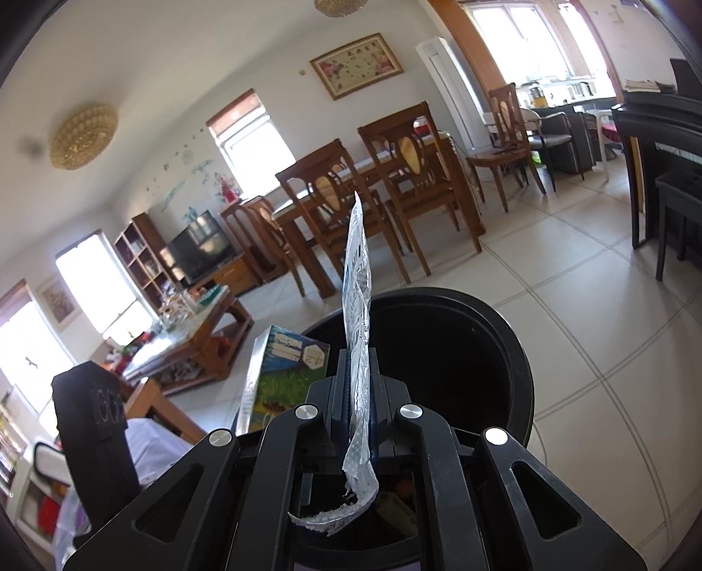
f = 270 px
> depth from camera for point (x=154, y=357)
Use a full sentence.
Point (x=154, y=357) sits 1.86 meters from the camera.
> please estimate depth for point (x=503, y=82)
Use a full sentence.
Measured from the camera, point (x=503, y=82) is 2.29 meters away.
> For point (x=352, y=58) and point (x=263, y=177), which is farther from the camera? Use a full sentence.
For point (x=352, y=58) versus point (x=263, y=177), the deeper object is point (x=263, y=177).
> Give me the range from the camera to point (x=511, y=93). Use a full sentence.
From where the picture was taken, point (x=511, y=93) is about 1.54 meters away.
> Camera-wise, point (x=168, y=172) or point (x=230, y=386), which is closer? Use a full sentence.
Comparing how far point (x=168, y=172) and point (x=230, y=386) are from the camera, the nearer is point (x=230, y=386).
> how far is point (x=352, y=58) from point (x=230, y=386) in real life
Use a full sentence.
The 3D distance between point (x=230, y=386) and point (x=352, y=58) comes to 3.78 meters.
